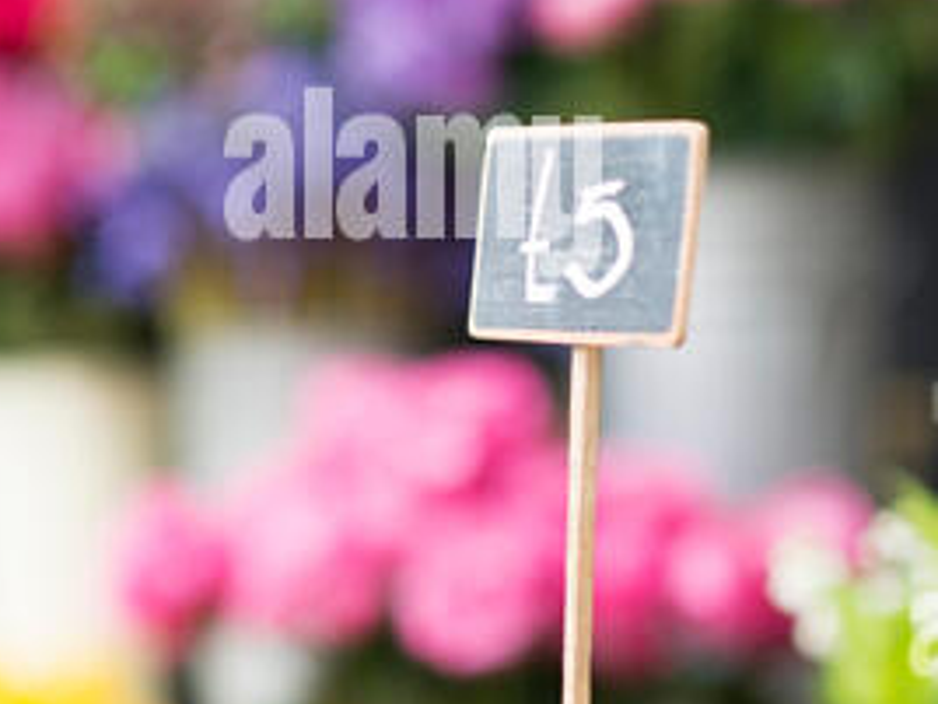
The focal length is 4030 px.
depth to the white flower pot at (40, 506): 8 feet
the wooden sign post at (589, 299) camera range: 5 feet
the white vase at (222, 450) depth from viewpoint: 8 feet
the point at (316, 607) depth beyond the wooden stick at (579, 656): 2 feet
the point at (729, 225) observed depth: 7 feet
